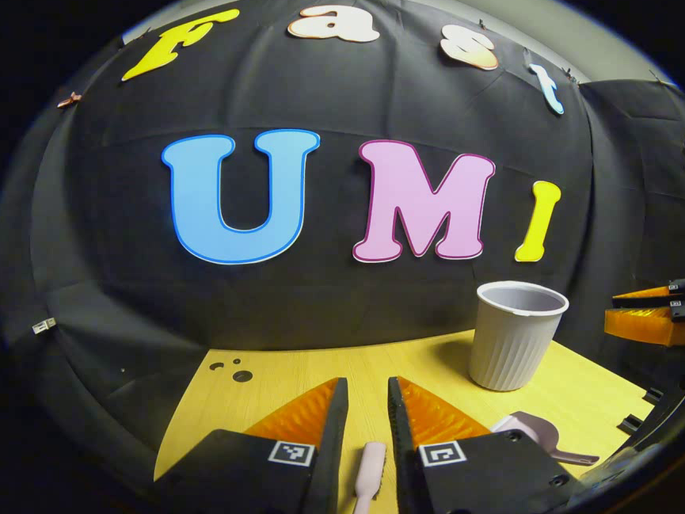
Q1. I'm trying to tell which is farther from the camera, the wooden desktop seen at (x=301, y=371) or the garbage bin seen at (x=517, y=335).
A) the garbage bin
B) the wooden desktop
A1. B

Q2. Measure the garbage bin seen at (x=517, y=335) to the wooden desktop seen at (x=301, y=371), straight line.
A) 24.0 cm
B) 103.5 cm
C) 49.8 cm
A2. C

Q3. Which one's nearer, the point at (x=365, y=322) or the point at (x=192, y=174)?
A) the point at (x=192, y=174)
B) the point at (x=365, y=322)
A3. A

